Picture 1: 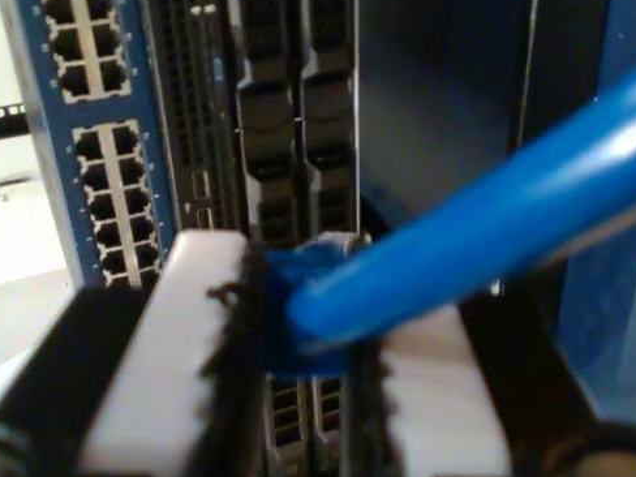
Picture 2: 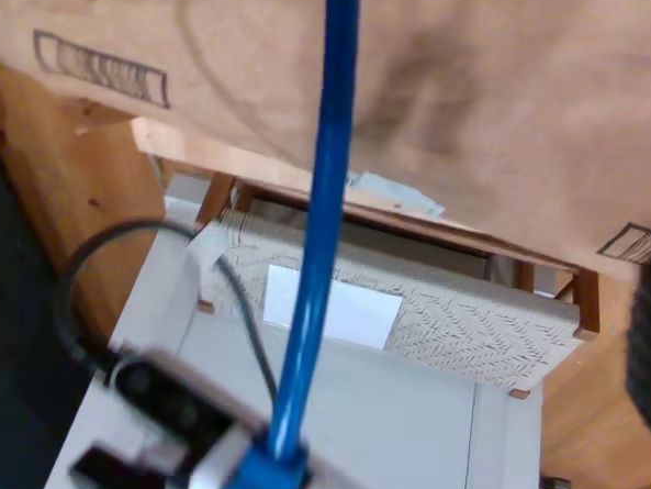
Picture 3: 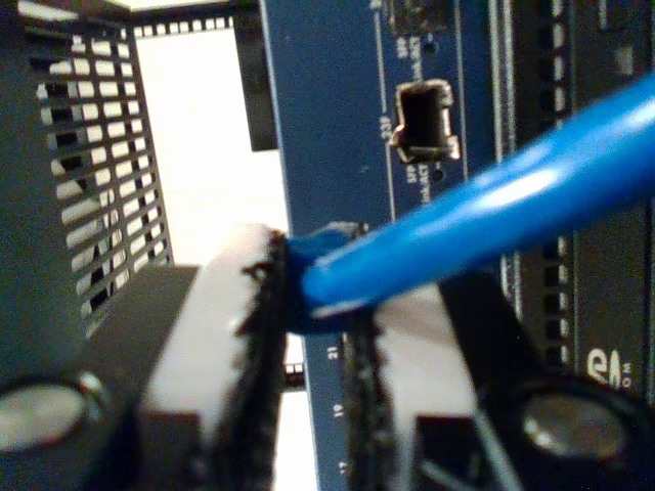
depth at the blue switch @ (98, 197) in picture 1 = 0.35 m
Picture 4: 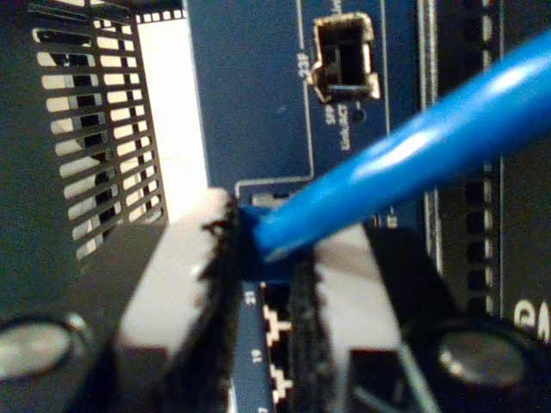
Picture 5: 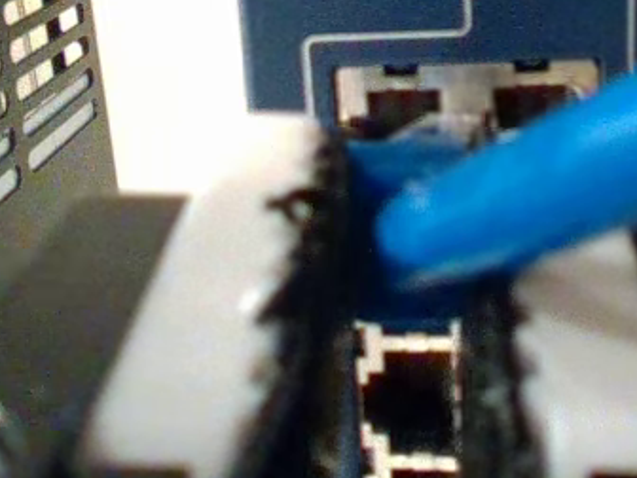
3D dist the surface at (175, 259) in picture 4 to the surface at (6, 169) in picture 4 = 0.26 m
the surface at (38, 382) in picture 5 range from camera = 0.07 m
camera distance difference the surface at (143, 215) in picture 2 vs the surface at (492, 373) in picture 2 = 0.53 m
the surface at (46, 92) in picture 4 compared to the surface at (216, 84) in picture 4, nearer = the surface at (216, 84) in picture 4
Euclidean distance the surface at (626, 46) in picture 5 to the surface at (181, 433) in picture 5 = 0.07 m
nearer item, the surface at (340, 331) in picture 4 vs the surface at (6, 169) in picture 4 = the surface at (340, 331) in picture 4
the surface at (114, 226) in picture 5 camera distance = 0.09 m
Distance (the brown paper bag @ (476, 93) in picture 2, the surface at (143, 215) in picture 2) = 1.91 m
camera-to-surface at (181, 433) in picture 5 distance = 0.07 m
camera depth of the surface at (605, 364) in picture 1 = 0.48 m
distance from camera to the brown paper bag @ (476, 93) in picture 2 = 0.35 m
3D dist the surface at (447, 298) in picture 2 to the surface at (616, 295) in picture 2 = 0.72 m
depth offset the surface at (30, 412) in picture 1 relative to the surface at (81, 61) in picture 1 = -0.24 m
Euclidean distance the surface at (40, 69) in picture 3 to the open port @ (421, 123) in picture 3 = 0.31 m
